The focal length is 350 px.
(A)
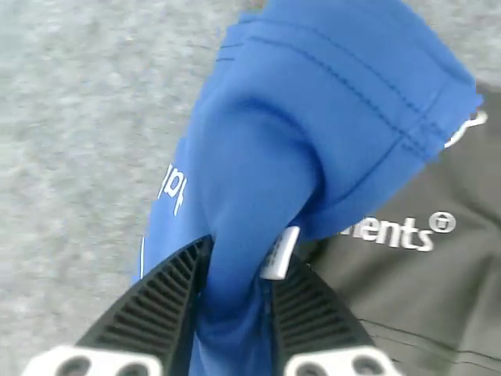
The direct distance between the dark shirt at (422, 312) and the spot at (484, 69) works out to 0.144 metres.
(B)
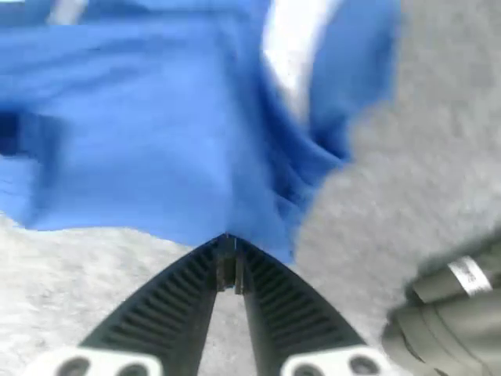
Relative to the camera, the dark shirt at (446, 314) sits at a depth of 0.146 metres.
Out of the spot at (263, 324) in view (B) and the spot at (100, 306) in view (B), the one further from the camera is the spot at (100, 306) in view (B).
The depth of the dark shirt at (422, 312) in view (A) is 0.197 metres.
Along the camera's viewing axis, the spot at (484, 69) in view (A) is 0.206 metres out.
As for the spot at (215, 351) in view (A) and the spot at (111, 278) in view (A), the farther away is the spot at (111, 278) in view (A).
